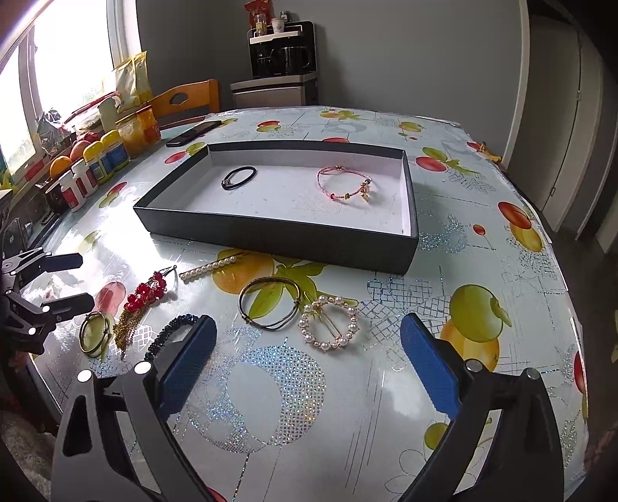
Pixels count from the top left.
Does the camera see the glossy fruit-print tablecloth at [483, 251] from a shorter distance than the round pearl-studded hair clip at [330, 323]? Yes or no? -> no
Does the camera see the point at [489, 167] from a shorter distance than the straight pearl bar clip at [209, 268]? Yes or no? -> no
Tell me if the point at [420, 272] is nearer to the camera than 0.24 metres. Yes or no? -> yes
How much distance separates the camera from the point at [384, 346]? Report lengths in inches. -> 5.7 inches
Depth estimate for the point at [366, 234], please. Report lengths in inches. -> 6.4 inches
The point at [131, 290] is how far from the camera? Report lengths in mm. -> 190 millimetres
